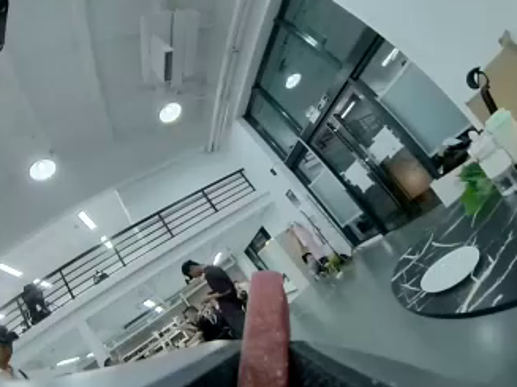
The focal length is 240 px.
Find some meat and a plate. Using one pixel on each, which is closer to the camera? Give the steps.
Meat: at (264, 353), depth ≈ 9.4 cm
Plate: at (448, 270), depth ≈ 48.0 cm
Depths: 9.4 < 48.0
Answer: meat
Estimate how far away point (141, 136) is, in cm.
504.0
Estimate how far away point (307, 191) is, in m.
5.33
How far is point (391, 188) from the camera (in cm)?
397.0
